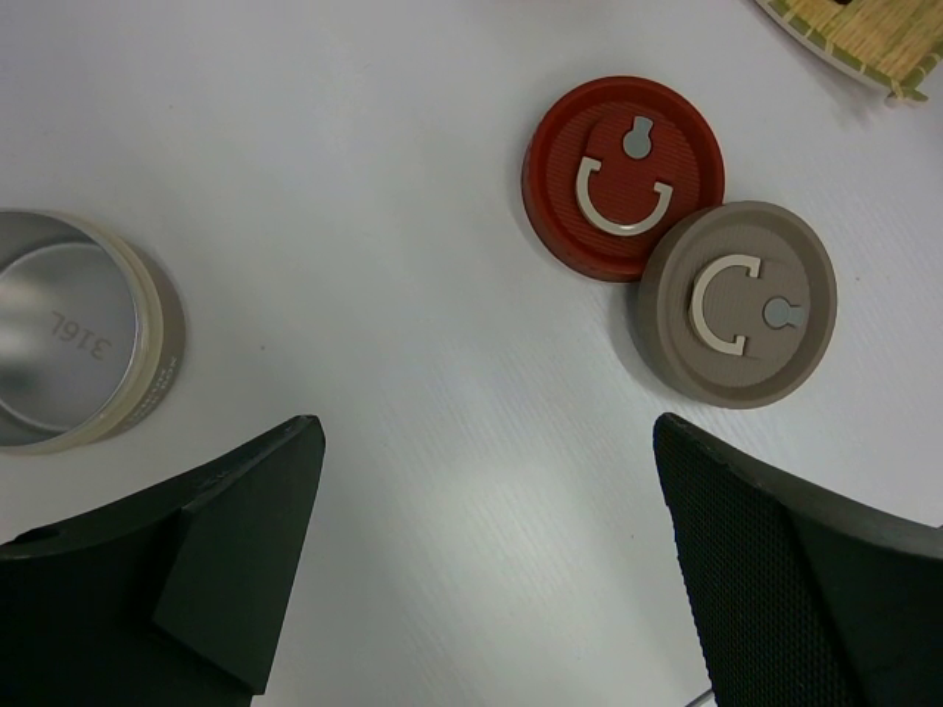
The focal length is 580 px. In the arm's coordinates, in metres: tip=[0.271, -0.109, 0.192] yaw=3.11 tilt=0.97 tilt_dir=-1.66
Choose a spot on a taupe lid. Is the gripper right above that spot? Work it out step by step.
Taupe lid: pixel (738, 298)
Where the gripper would land: (457, 418)
Gap right in the image ≈ 0.153 m
Gap up in the image ≈ 0.066 m
Image right, in the arm's axes = (cos(yaw), sin(yaw)) = (cos(3.11), sin(3.11)) = (-1.000, 0.032)
Image up, in the arm's axes = (-sin(yaw), cos(yaw)) = (-0.032, -1.000)
Move = gap right · image right + gap up · image up = 0.153 · (-1.000, 0.032) + 0.066 · (-0.032, -1.000) = (-0.155, -0.061) m
Goal = tip + move = (0.271, -0.109) + (-0.155, -0.061) = (0.116, -0.170) m
Distance to move = √((-0.155)² + (-0.061)²) = 0.167 m
Lined up (within 0.02 m)? 0.167 ≥ 0.02, so no
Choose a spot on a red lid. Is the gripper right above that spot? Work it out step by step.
Red lid: pixel (624, 161)
Where the gripper would land: (457, 418)
Gap right in the image ≈ 0.092 m
Gap up in the image ≈ 0.145 m
Image right, in the arm's axes = (cos(yaw), sin(yaw)) = (cos(3.11), sin(3.11)) = (-1.000, 0.032)
Image up, in the arm's axes = (-sin(yaw), cos(yaw)) = (-0.032, -1.000)
Move = gap right · image right + gap up · image up = 0.092 · (-1.000, 0.032) + 0.145 · (-0.032, -1.000) = (-0.097, -0.142) m
Goal = tip + move = (0.271, -0.109) + (-0.097, -0.142) = (0.174, -0.251) m
Distance to move = √((-0.097)² + (-0.142)²) = 0.172 m
Lined up (within 0.02 m)? 0.172 ≥ 0.02, so no
